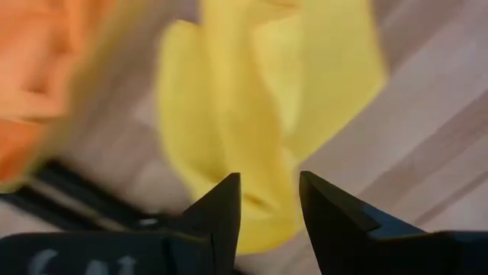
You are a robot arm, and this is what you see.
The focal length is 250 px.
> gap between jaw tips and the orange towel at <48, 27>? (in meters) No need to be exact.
0.21
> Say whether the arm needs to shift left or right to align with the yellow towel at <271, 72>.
right
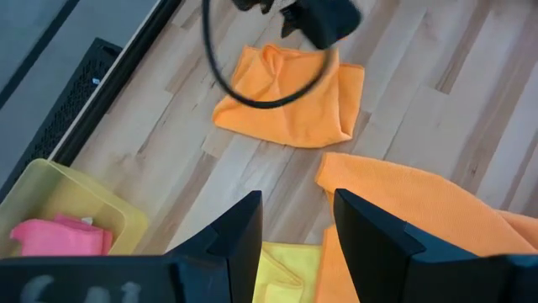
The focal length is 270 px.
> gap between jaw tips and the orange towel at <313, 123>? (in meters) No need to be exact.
0.31
